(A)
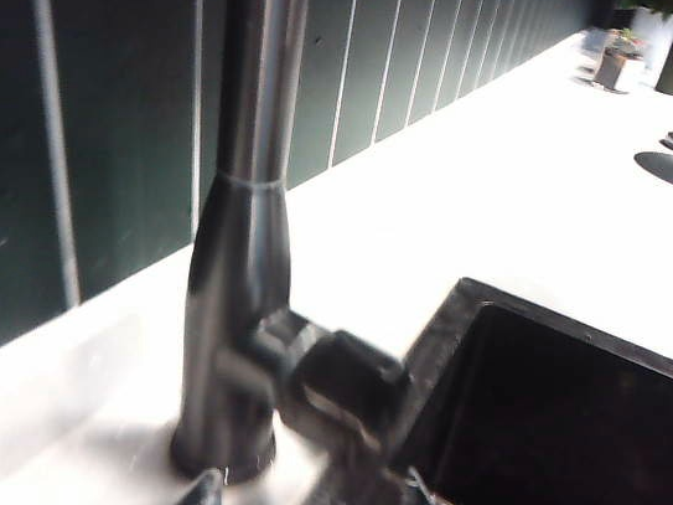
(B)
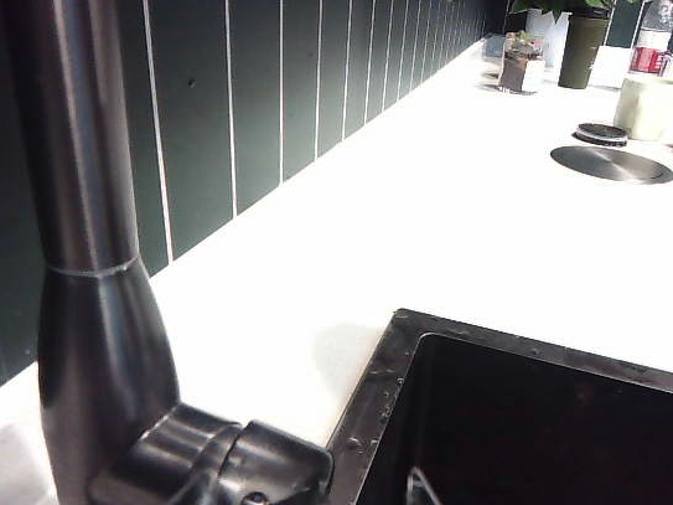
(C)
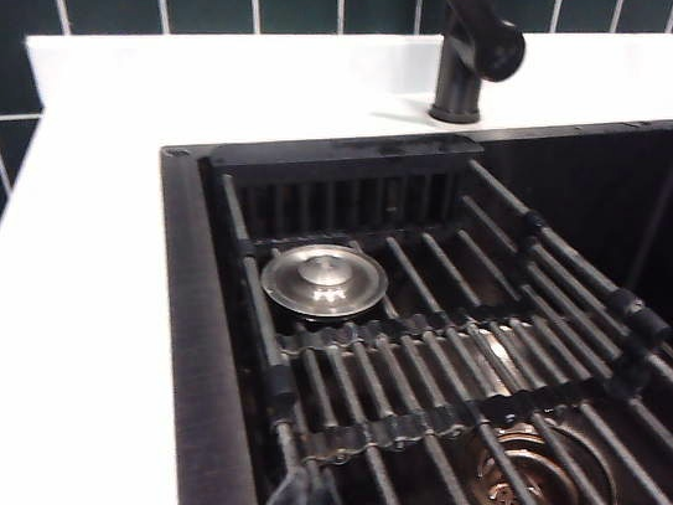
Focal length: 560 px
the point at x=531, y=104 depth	0.568 metres
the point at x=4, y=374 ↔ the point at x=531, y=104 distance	0.511 metres
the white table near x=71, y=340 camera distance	0.249 metres
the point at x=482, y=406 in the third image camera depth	0.307 metres
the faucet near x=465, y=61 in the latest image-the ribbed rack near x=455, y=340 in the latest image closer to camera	the ribbed rack
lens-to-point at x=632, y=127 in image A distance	0.946 metres
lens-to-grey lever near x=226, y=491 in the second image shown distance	0.162 metres
